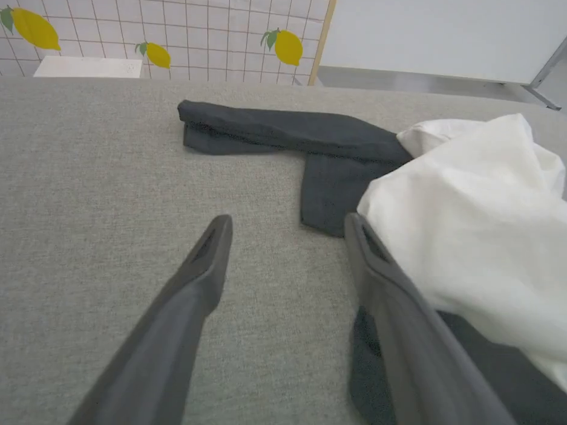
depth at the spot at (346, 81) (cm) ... 111.0
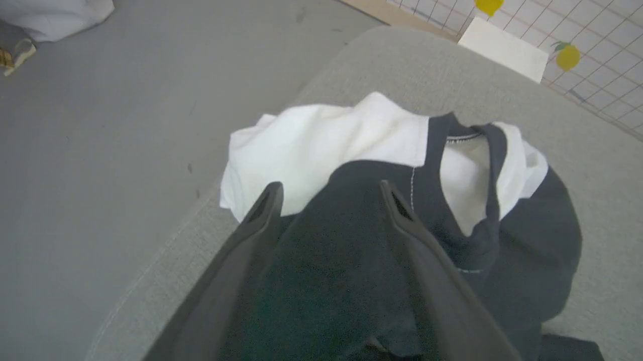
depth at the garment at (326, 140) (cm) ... 16.1
